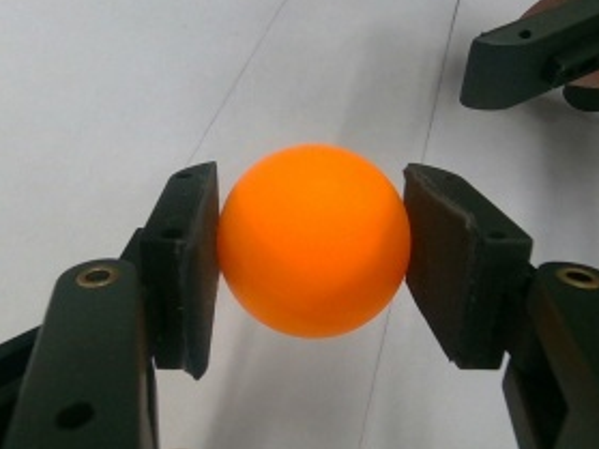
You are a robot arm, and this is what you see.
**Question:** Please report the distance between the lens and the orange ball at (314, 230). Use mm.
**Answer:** 78 mm

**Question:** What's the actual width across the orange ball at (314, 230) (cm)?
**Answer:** 3.7 cm

